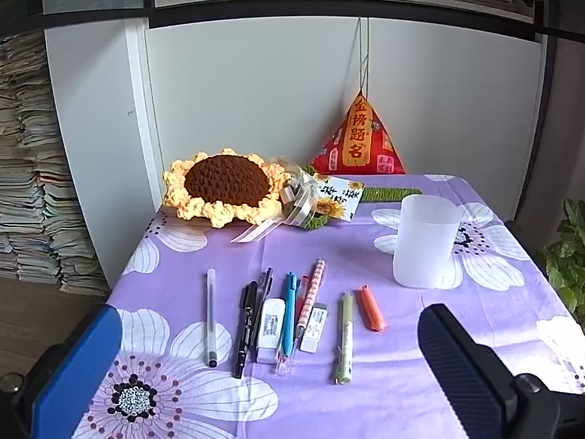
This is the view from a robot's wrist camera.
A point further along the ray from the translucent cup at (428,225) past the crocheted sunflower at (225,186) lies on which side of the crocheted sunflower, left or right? left
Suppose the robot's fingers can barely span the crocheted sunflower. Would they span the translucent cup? yes
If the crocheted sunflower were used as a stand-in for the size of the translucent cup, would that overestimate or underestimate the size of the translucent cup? overestimate
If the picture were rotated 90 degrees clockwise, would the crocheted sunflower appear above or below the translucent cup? above
